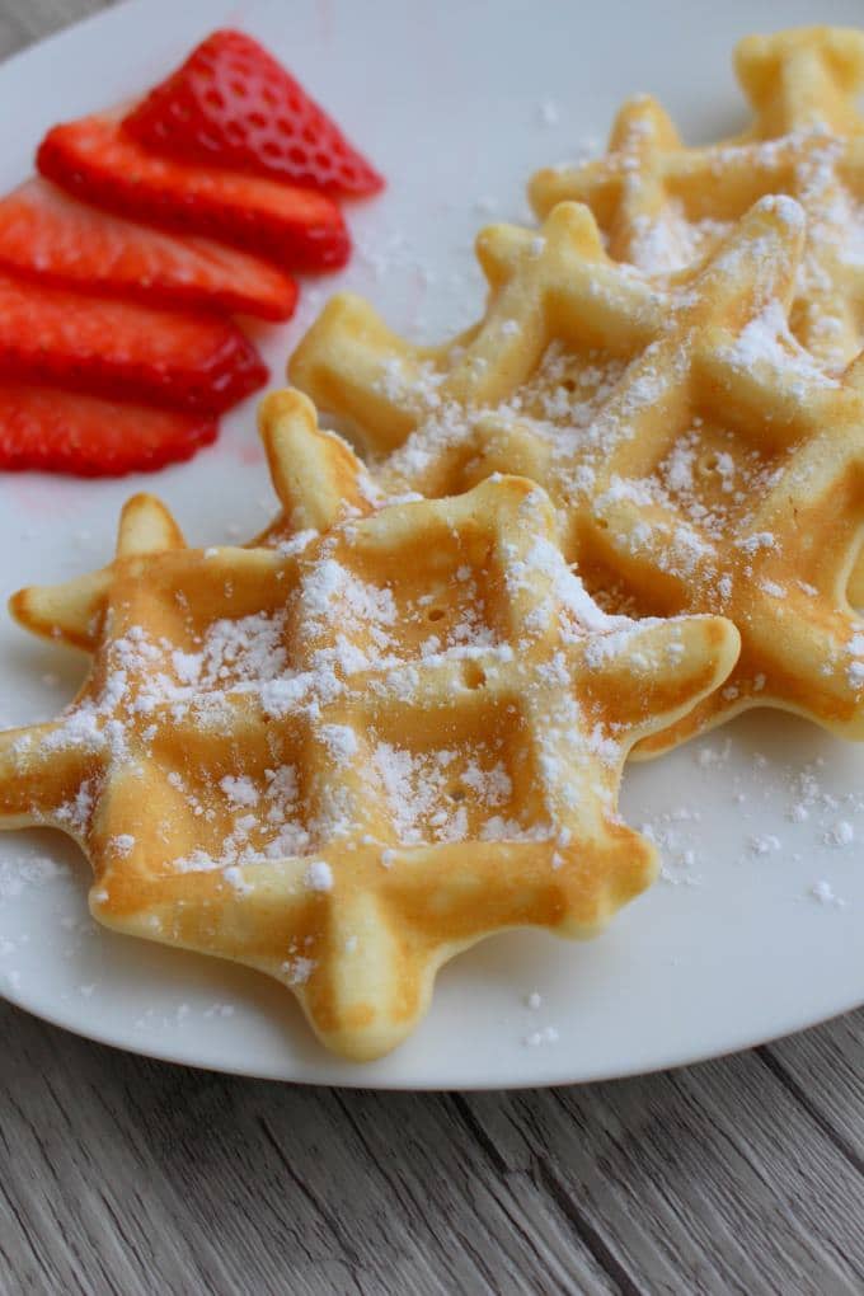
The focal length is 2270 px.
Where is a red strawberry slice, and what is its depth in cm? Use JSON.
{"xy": [195, 197], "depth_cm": 24.9}
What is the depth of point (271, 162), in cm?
25.4
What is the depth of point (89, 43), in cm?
26.8
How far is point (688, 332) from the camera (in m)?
0.219
